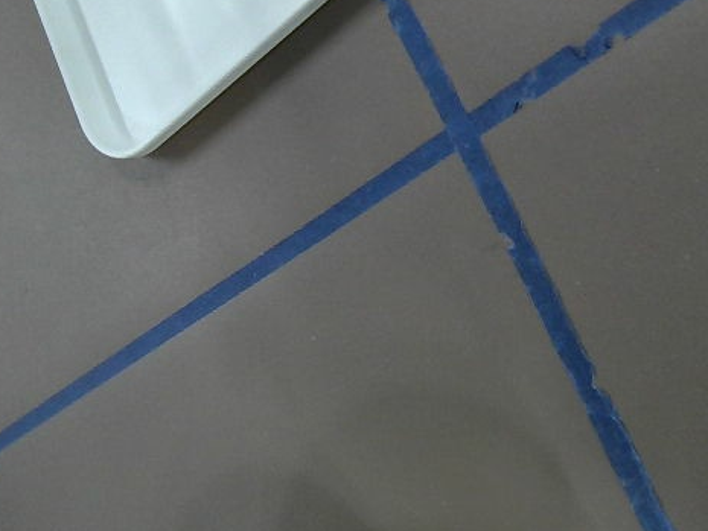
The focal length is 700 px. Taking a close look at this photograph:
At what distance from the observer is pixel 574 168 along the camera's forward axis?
9.42 inches

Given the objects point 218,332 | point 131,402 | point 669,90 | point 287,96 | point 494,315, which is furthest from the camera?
point 131,402

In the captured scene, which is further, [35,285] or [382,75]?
[35,285]

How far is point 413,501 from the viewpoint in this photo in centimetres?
27.5

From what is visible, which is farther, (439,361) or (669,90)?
(439,361)

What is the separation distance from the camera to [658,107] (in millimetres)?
224

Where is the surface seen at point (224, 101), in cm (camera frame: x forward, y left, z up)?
(32.4, 5.8, 7.4)

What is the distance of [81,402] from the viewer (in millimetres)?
382

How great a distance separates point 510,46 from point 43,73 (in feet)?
0.870

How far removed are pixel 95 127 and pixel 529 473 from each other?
10.20 inches

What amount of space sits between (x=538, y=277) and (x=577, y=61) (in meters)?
0.075

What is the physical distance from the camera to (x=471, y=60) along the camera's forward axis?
0.851 ft

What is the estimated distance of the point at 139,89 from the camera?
35.0 centimetres

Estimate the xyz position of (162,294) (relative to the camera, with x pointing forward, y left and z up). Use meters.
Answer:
(0.347, 0.093, -0.014)

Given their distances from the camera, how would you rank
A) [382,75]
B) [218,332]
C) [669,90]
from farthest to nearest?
[218,332]
[382,75]
[669,90]

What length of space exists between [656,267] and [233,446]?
0.661 feet

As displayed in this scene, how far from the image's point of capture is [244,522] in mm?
322

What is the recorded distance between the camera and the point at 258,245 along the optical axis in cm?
31.5

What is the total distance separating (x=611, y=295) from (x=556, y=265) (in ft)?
0.070

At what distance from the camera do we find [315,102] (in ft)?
0.975

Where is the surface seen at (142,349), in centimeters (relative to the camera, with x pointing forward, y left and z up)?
(35.6, 10.5, -4.2)

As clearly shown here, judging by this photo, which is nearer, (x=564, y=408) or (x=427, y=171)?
(x=564, y=408)
